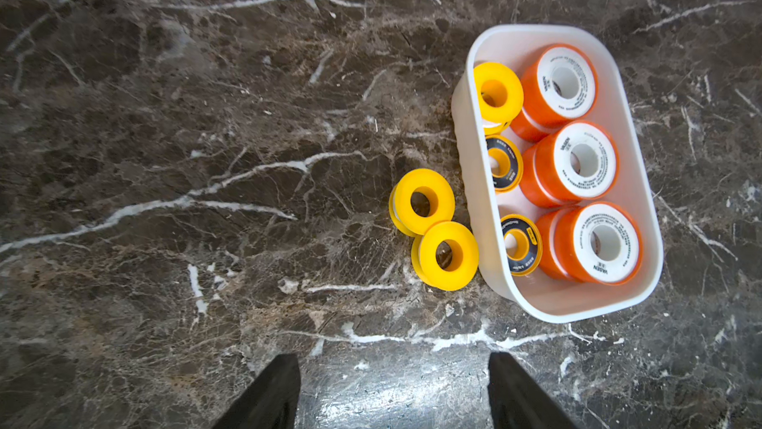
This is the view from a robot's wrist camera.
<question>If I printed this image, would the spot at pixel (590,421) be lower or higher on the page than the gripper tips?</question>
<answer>lower</answer>
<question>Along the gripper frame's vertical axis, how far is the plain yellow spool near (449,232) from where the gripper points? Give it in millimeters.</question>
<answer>down by 47</answer>
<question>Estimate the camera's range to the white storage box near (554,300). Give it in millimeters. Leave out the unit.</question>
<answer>263</answer>
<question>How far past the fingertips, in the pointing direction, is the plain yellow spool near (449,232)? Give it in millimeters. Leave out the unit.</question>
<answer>156</answer>
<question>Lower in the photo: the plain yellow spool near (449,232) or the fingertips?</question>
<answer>the fingertips</answer>
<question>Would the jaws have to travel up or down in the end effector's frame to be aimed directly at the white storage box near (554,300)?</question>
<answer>down</answer>
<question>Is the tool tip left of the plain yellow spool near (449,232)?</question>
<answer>yes</answer>
